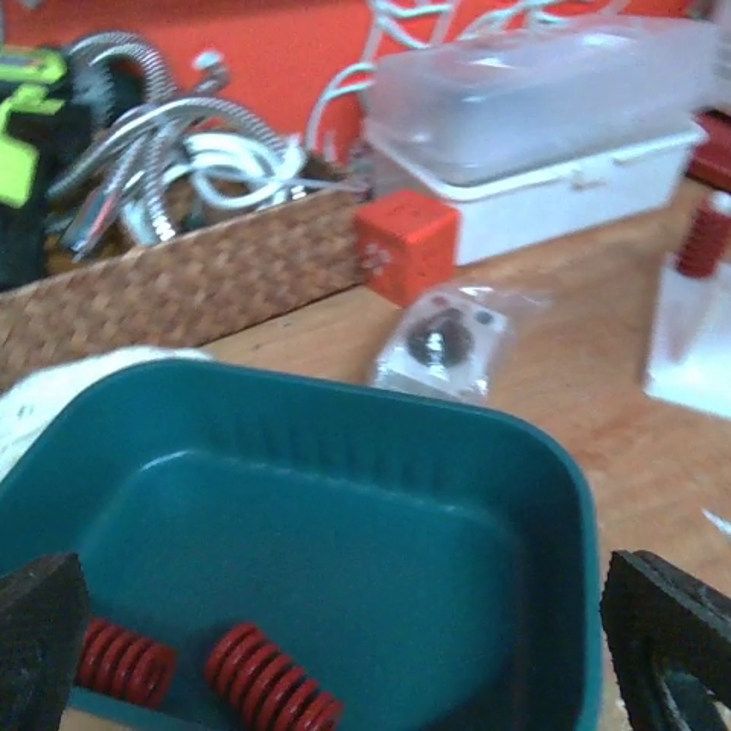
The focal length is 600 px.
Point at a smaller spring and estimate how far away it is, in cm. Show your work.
Position in the image: (713, 227)
Edge pixels: (691, 277), (727, 194)
Span in pixels = sqrt((727 - 691)**2 + (277 - 194)**2) = 90 px
True span ~ 6.1 cm
Distance = focal length * true span / span in pixels = 600 * 6.1 / 90 = 40.7 cm
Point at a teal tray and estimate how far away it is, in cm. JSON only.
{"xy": [405, 539], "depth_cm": 29.8}
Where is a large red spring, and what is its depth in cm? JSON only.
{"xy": [273, 693], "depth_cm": 22.1}
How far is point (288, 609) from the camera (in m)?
0.274
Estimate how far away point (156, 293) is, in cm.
36.7
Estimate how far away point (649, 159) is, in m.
0.493
